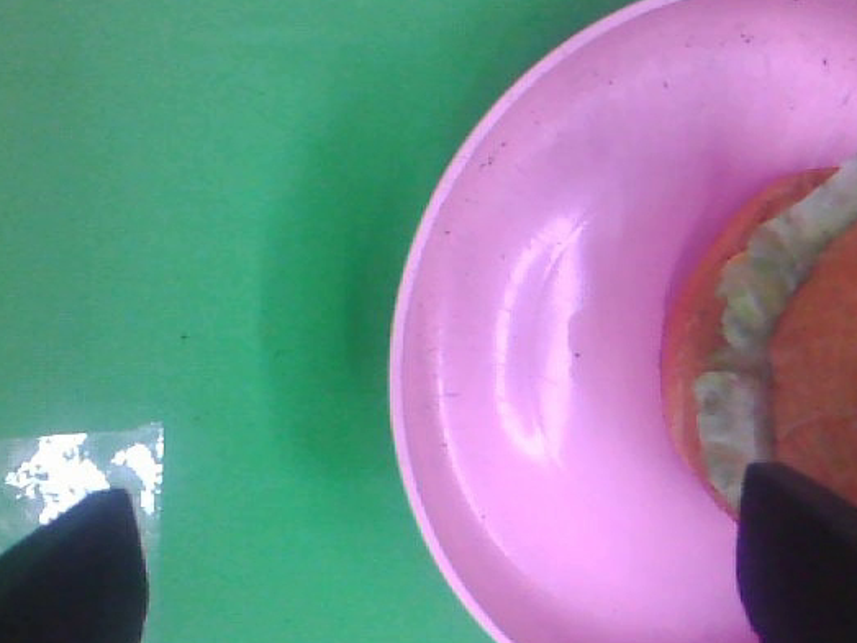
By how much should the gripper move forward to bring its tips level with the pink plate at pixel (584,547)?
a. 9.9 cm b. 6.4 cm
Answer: a
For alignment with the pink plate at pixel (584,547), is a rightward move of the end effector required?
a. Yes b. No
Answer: a
